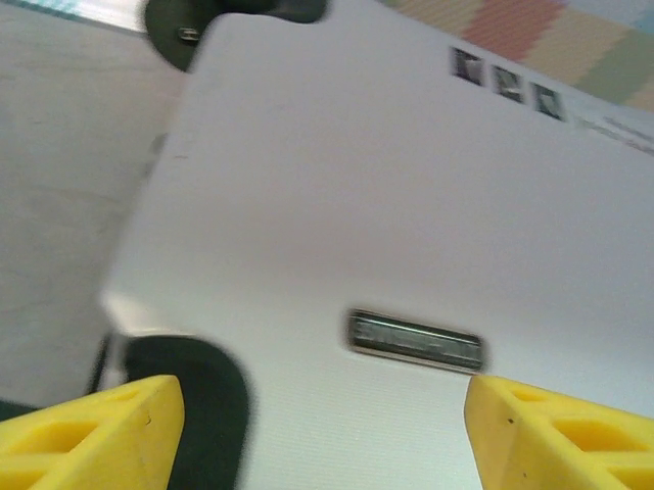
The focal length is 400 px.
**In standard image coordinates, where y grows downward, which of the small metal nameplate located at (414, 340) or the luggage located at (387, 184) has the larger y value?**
the small metal nameplate

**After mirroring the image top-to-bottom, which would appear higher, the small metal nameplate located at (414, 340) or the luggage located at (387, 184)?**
the small metal nameplate

